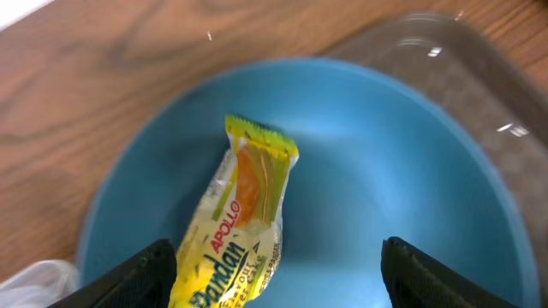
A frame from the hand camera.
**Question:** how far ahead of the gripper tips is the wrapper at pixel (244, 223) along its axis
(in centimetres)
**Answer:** Approximately 5.4 centimetres.

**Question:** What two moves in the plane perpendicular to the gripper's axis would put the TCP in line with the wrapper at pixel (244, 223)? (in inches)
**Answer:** Left: 0.7 inches, then down: 1.3 inches.

